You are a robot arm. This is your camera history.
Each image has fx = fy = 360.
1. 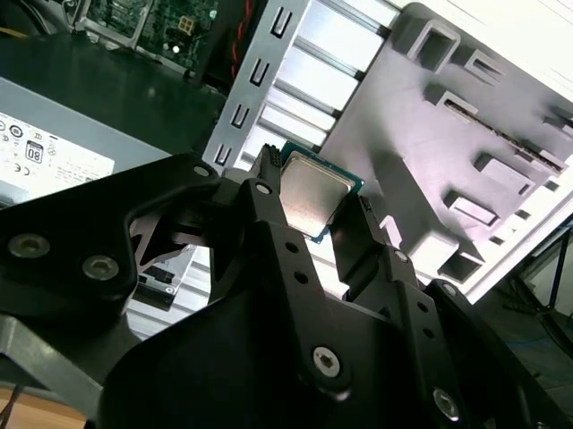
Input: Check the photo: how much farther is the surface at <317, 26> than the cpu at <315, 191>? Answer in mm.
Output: About 147 mm.
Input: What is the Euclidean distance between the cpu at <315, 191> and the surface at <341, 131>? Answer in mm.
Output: About 204 mm.
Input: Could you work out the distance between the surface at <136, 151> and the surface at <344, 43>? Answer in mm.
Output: About 207 mm.
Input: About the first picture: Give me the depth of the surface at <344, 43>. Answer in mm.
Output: About 305 mm.
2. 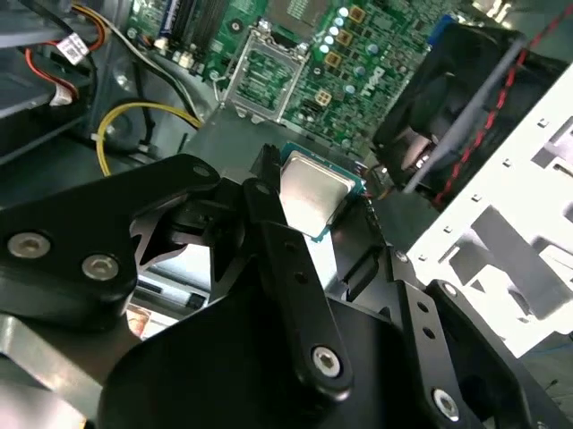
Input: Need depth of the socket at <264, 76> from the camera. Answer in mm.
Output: About 303 mm.
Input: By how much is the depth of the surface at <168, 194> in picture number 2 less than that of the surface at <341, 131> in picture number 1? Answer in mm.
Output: 249 mm.
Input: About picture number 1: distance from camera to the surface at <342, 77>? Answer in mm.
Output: About 319 mm.
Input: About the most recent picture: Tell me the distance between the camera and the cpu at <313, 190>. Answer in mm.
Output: About 150 mm.
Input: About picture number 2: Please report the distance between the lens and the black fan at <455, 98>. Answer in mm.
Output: About 196 mm.
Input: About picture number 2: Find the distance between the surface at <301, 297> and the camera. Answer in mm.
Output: About 74 mm.
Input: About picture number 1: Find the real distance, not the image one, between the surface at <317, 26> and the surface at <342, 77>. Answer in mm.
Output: About 48 mm.
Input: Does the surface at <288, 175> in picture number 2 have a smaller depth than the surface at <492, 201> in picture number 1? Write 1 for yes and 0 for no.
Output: 1
